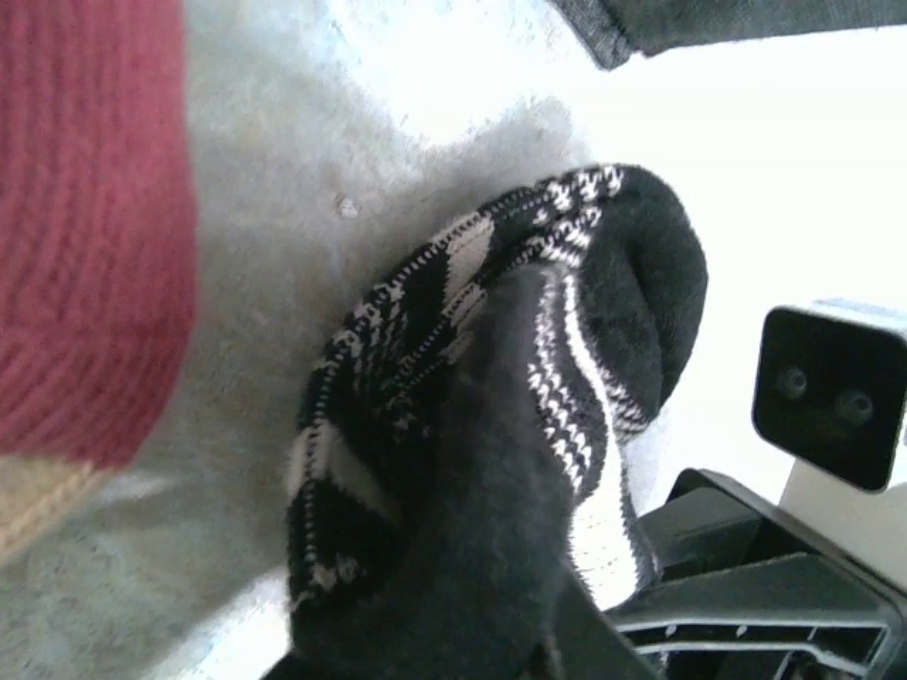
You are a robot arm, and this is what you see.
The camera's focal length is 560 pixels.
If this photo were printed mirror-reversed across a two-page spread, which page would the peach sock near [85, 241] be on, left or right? right
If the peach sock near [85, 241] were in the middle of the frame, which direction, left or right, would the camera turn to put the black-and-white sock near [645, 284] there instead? right
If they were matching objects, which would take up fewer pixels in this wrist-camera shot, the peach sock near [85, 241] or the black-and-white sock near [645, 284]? the black-and-white sock
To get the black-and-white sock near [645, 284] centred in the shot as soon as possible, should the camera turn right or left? right
